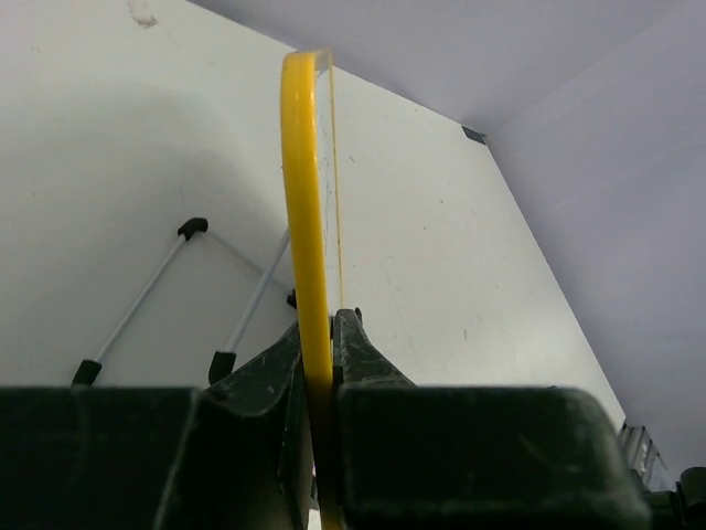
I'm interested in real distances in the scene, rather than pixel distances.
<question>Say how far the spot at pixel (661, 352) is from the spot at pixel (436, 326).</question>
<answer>My estimate is 65.6 centimetres.</answer>
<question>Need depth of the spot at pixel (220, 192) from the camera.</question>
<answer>It's 37.4 centimetres away.</answer>
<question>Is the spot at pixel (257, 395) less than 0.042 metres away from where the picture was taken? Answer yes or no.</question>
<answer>No</answer>
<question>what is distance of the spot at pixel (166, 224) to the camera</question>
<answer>32.2 centimetres or so.</answer>
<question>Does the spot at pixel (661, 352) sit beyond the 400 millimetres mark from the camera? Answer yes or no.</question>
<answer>Yes</answer>
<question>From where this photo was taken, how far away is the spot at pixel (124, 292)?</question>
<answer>27.8 centimetres.</answer>
